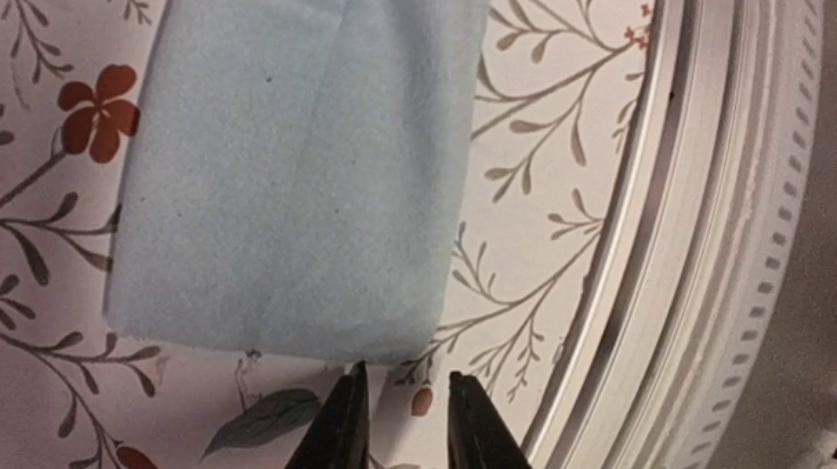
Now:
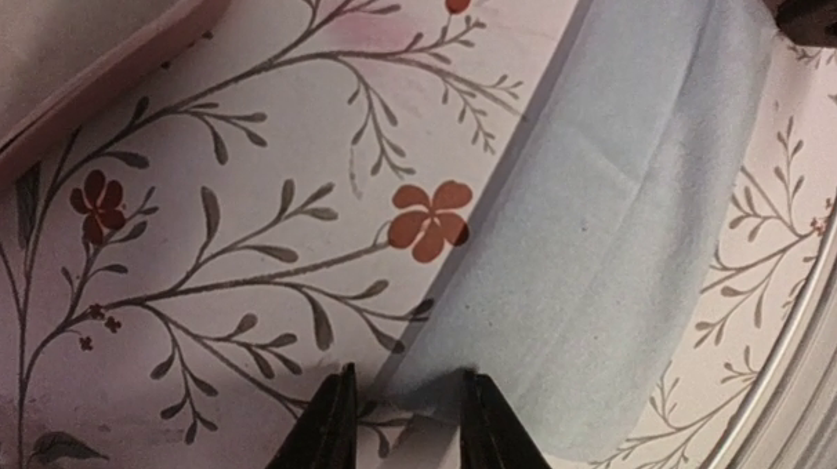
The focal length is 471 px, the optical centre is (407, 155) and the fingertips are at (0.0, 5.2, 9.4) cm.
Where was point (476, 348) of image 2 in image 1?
[176, 247]
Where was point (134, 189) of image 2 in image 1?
out of view
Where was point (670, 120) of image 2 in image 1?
out of view
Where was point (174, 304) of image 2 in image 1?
out of view
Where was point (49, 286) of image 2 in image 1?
out of view
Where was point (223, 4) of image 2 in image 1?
out of view
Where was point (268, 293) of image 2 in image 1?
out of view
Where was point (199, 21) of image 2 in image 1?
out of view
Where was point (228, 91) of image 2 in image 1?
out of view
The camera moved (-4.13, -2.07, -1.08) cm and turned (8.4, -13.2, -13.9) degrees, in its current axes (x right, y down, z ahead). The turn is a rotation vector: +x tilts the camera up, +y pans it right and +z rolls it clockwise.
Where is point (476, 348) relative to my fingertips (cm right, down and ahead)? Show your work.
In image 1: (176, 247)
Lens distortion: too large to triangulate
Depth by eye ≈ 9.8 cm
Right of the camera ≈ 1.5 cm
Down from the camera ≈ 4.3 cm
From the fingertips = (right, down, depth) - fingertips = (1.5, 4.3, 9.8) - (0.0, 5.2, 9.4) = (1.5, -0.9, 0.4) cm
Would closing now pinch that exact spot? maybe
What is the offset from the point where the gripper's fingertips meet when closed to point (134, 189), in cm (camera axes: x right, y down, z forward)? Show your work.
In image 1: out of view, so can't triangulate
Depth by eye ≈ 9.0 cm
Right of the camera ≈ -5.9 cm
Down from the camera ≈ 0.7 cm
From the fingertips = (right, down, depth) - fingertips = (-5.9, 0.7, 9.0) - (0.0, 5.2, 9.4) = (-5.9, -4.5, -0.4) cm
Would closing now pinch that exact spot? no
